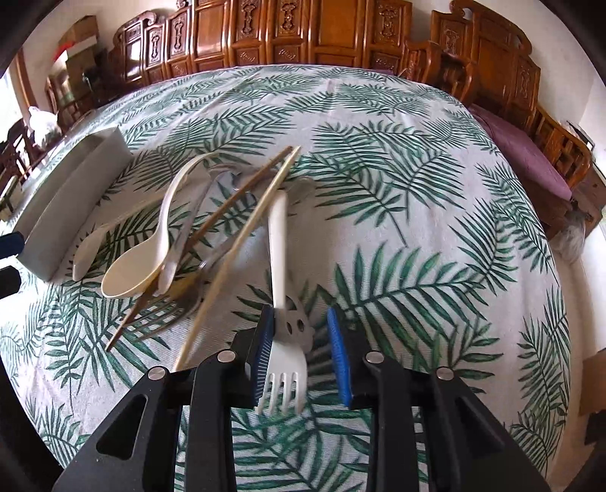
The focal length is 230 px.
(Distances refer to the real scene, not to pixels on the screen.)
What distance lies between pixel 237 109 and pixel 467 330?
37.7 cm

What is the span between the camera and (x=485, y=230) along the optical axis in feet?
0.538

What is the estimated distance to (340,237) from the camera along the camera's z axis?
0.526 ft

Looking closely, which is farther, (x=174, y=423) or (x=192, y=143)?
(x=192, y=143)

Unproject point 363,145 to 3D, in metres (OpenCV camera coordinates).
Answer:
(0.067, -0.119, 0.226)

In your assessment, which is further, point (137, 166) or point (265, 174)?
point (137, 166)

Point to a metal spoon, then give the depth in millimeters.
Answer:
[178, 257], 131 millimeters

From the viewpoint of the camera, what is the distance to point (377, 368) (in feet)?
0.231

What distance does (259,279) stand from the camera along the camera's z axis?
0.471 ft

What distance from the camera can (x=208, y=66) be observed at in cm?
93.4

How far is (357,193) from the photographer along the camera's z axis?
0.605 ft

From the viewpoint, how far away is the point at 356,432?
94 millimetres

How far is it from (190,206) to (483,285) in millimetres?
245

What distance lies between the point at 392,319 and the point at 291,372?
0.217 ft

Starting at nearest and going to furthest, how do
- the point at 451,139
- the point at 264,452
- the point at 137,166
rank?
1. the point at 264,452
2. the point at 137,166
3. the point at 451,139

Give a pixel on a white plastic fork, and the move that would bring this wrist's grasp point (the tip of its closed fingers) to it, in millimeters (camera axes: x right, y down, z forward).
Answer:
(282, 333), offset (-11, 4, -12)

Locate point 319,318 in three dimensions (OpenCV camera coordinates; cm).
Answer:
(1.0, 3.6, 13.0)

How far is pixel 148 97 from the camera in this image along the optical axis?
0.423 m

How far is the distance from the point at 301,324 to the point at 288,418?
5.3 cm
